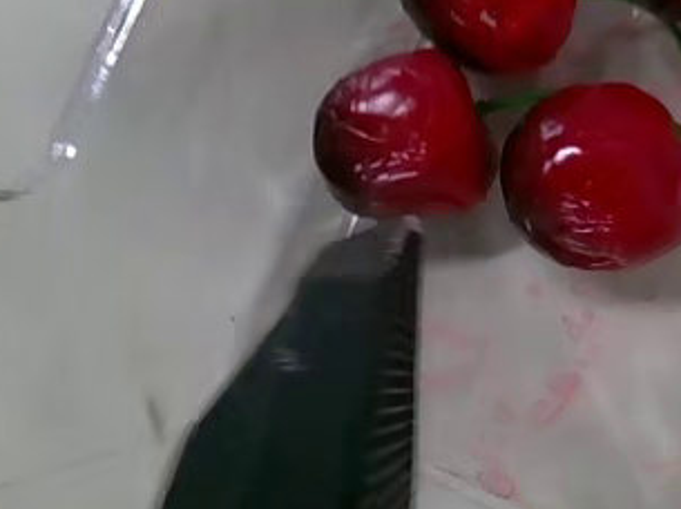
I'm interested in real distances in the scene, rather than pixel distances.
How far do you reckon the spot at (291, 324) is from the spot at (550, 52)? 9.7cm
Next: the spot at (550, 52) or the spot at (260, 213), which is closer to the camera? The spot at (550, 52)
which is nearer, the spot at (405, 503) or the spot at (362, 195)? The spot at (405, 503)
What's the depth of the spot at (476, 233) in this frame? 17.0cm
